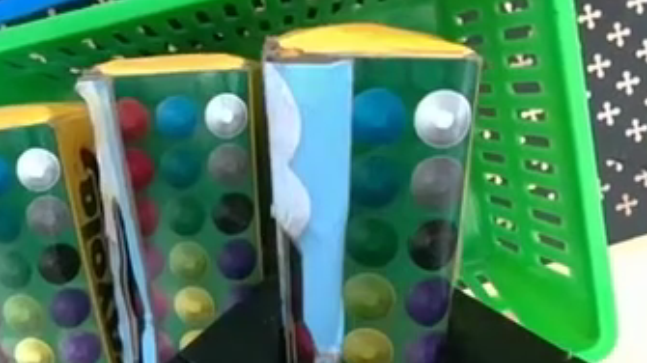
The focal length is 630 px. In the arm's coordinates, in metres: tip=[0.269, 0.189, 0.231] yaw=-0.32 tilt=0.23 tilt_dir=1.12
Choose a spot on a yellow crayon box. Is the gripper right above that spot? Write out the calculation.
Yellow crayon box: at (365, 217)
Spot straight below the gripper: (356, 311)
Offset right in the picture: about -0.003 m
Offset up in the picture: about 0.021 m
Picture right, in the arm's axes = (cos(yaw), sin(yaw)) = (cos(-0.32), sin(-0.32)) = (0.949, -0.315)
Picture up, in the arm's axes = (-sin(yaw), cos(yaw)) = (0.315, 0.949)
Move = offset right * picture right + offset up * picture up = -0.003 * (0.949, -0.315) + 0.021 * (0.315, 0.949) = (0.004, 0.021) m
New position = tip + move = (0.269, 0.189) + (0.004, 0.021) = (0.273, 0.210) m
Length of the move = sqrt(0.004^2 + 0.021^2) = 0.021 m
Lined up (within 0.02 m)? 0.021 >= 0.02, so no
